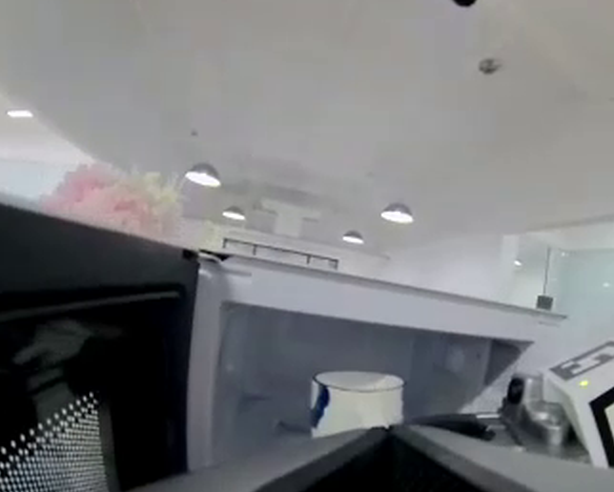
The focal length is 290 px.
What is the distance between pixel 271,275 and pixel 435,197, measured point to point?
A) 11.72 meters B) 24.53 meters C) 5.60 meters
C)
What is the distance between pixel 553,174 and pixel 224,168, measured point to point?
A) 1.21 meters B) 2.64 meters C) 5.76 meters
C)
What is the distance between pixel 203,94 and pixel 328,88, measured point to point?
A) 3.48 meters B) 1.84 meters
B)
